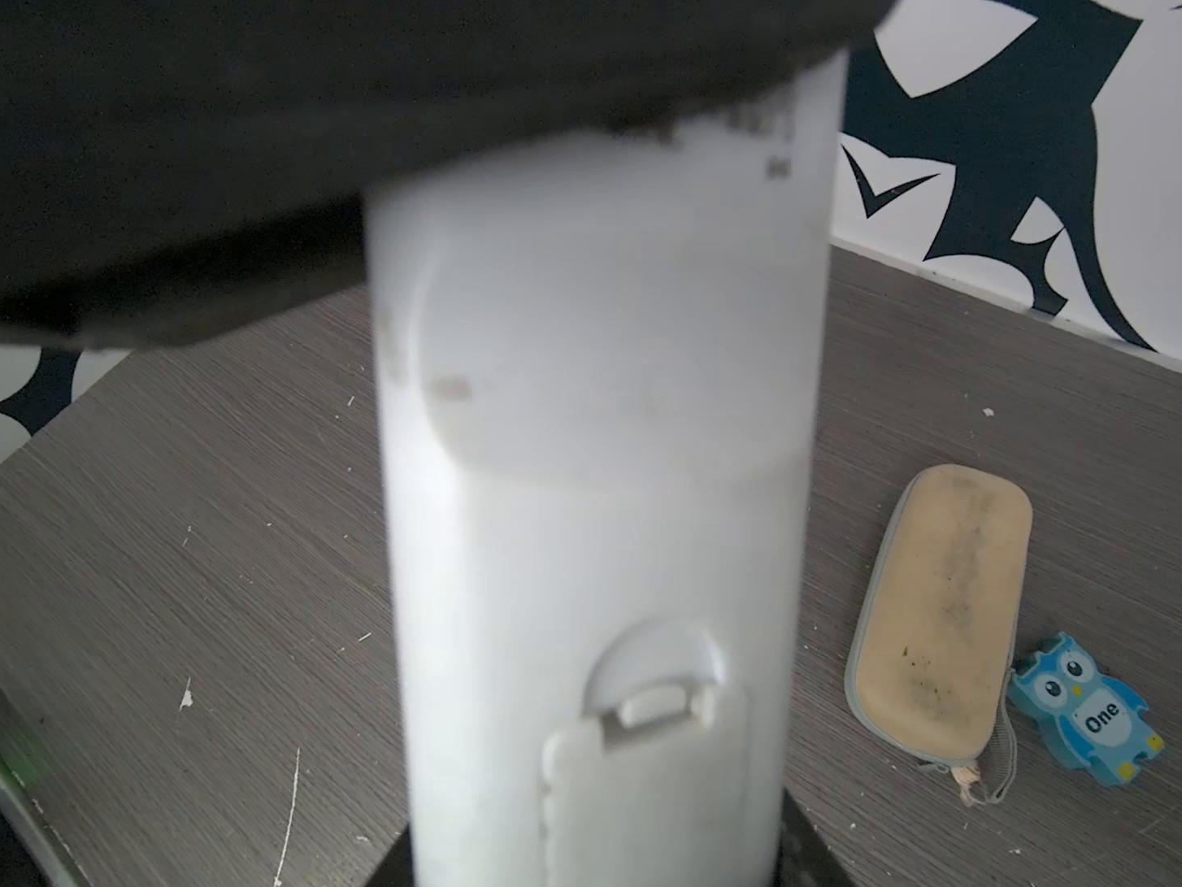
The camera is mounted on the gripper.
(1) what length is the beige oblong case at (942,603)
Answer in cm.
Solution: 17.5 cm
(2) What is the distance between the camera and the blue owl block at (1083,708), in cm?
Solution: 31.6 cm
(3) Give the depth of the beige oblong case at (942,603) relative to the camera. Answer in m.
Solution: 0.323 m
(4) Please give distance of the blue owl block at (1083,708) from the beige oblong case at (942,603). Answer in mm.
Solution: 96 mm
